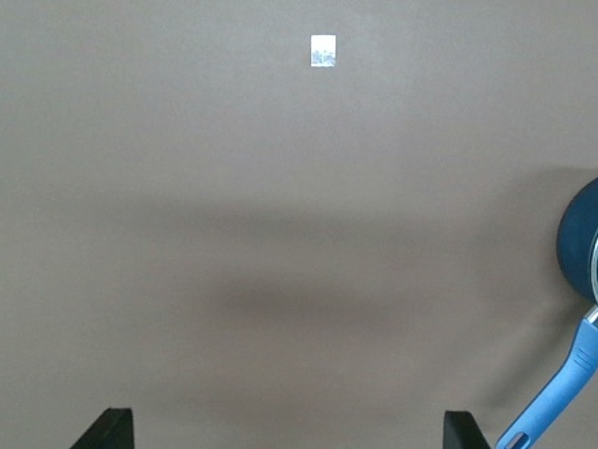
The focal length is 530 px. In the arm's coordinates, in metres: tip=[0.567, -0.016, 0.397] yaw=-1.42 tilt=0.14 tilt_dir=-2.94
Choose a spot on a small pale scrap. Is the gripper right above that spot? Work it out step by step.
Small pale scrap: at (324, 46)
Going straight down, the gripper lands at: (310, 193)
Error right in the image ≈ 0.019 m
Error up in the image ≈ 0.149 m
Image right, in the arm's axes = (cos(yaw), sin(yaw)) = (cos(-1.42), sin(-1.42)) = (0.150, -0.989)
Image up, in the arm's axes = (-sin(yaw), cos(yaw)) = (0.989, 0.150)
Move = error right * image right + error up * image up = 0.019 * (0.150, -0.989) + 0.149 * (0.989, 0.150) = (0.150, 0.004) m
Goal = tip + move = (0.567, -0.016) + (0.150, 0.004) = (0.717, -0.012) m
Distance to move = sqrt(0.150^2 + 0.004^2) = 0.150 m
Lined up (within 0.02 m)? 0.150 >= 0.02, so no
